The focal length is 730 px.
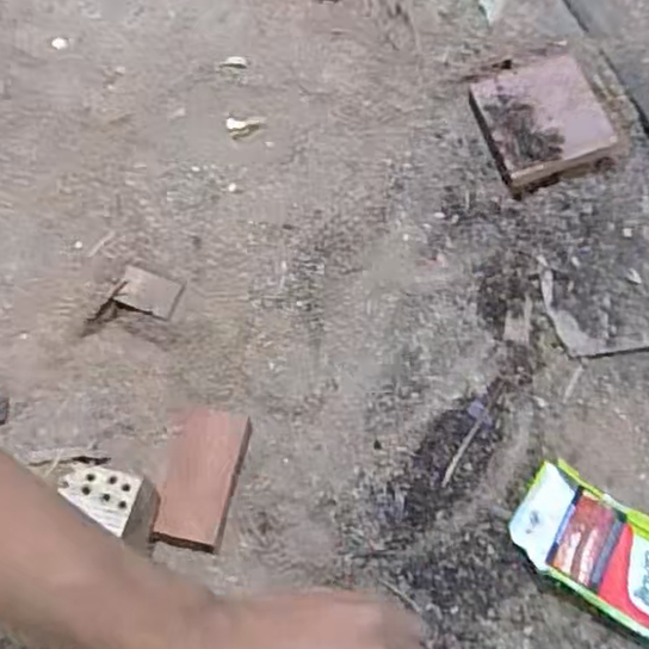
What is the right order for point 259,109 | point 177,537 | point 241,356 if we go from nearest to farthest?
point 177,537 < point 241,356 < point 259,109

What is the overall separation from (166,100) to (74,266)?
0.461 ft

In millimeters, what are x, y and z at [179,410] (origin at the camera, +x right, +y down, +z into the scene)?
(-88, 53, 455)

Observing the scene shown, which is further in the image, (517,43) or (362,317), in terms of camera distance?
(517,43)

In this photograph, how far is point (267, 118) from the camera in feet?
1.725

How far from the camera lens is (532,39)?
538mm

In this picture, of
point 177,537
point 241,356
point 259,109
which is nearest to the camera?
point 177,537

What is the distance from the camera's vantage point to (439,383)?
456mm

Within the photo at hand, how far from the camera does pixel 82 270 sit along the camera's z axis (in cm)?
48.4

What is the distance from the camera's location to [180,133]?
0.524 meters

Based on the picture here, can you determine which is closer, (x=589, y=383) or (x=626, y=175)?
(x=589, y=383)

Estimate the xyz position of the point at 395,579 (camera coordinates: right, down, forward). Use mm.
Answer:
(41, 145, 417)

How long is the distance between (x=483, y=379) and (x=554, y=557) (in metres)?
0.113

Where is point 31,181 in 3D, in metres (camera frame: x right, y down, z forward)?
(-0.199, -0.097, 0.511)

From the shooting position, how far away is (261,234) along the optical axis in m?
0.493

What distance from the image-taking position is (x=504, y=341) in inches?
18.20

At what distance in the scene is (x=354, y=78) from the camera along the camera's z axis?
0.535 metres

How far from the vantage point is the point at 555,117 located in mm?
498

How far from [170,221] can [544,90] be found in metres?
0.277

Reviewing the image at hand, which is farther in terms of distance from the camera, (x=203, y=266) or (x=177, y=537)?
(x=203, y=266)

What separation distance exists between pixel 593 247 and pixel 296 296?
0.200 metres

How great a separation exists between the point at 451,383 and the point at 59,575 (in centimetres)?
25.0

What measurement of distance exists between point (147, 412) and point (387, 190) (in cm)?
21.6
